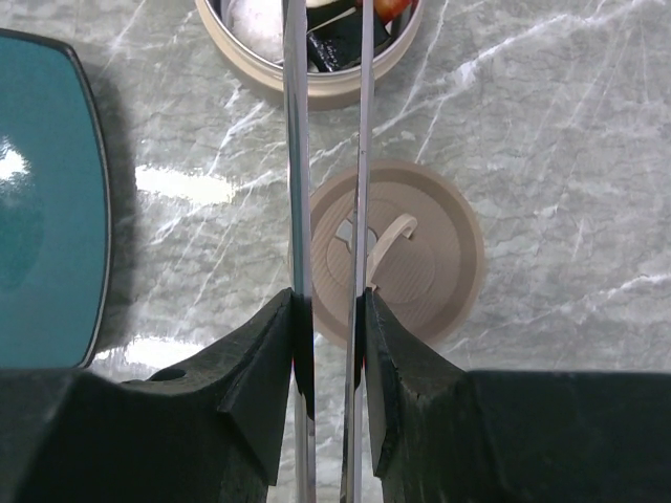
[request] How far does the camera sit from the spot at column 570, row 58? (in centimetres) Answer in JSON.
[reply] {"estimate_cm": 27}
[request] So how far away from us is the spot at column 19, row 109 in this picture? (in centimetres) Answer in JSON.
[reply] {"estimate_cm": 21}
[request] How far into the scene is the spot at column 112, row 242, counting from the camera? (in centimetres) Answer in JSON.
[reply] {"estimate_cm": 22}
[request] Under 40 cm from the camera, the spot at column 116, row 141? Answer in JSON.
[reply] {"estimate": true}
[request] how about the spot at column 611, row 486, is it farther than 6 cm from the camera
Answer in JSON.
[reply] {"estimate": false}
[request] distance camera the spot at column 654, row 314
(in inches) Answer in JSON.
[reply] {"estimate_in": 11}
